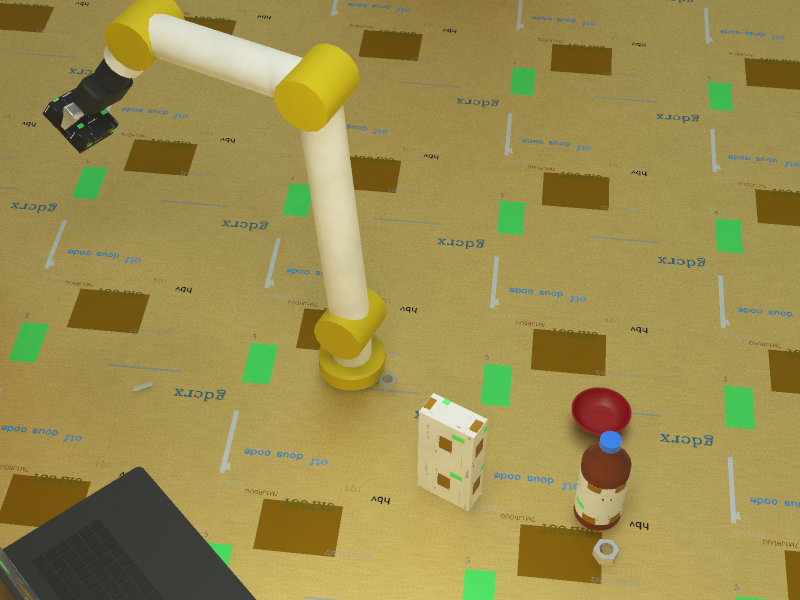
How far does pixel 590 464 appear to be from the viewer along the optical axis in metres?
1.967

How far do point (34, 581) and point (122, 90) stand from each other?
72.8cm

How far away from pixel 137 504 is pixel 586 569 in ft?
2.170

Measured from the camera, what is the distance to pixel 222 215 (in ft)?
8.164

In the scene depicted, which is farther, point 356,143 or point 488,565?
point 356,143

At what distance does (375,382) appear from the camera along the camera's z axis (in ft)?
7.314

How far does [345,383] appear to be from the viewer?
7.240ft

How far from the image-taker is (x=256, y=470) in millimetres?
2120

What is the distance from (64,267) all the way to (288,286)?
38.8 cm

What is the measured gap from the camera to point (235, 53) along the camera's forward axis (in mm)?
1898

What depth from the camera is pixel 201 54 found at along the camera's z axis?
192.9 cm

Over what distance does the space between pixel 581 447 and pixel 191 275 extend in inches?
28.68

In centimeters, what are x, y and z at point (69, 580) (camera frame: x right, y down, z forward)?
(-46.6, 39.5, 197.7)

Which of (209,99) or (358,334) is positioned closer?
(358,334)

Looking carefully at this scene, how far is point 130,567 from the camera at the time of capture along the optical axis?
199.1cm

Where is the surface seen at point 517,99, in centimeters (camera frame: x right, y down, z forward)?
(22.7, -38.7, 270.6)

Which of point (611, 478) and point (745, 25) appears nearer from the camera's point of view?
point (611, 478)

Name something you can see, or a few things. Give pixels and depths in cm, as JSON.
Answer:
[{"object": "box", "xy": [82, 127], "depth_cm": 212.8}, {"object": "bottle", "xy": [602, 483], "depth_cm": 196.4}]
